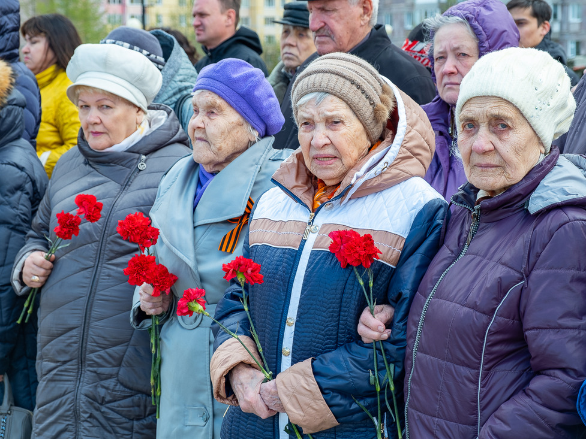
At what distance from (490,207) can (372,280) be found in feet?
1.62

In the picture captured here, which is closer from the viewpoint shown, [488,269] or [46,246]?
[488,269]

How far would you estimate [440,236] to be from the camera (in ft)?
8.01

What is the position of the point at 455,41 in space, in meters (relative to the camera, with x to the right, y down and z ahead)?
(0.87, -0.95, 3.60)

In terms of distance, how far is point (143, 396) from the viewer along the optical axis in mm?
3502

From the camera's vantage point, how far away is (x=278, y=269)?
2594 millimetres

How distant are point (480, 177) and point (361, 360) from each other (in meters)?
0.76

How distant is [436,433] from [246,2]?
76436 mm

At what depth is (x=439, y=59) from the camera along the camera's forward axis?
12.1 feet

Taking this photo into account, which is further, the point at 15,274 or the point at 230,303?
the point at 15,274

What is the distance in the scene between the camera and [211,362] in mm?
2744

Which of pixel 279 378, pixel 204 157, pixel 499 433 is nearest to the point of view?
pixel 499 433

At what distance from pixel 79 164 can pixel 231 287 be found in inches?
56.8

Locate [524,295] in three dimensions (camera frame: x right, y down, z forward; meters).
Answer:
(0.68, 0.22, 1.98)

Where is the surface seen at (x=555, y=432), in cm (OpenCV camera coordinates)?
(74, 60, 191)

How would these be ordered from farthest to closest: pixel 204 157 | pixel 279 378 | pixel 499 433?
pixel 204 157 → pixel 279 378 → pixel 499 433

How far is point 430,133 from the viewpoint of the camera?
280cm

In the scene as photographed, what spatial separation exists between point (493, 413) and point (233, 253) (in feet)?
4.98

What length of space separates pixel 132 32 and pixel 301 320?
3.25m

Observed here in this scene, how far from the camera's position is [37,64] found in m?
5.60

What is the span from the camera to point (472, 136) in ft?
7.41

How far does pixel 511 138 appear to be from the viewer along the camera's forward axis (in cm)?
215

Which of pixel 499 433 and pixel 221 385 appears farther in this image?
pixel 221 385
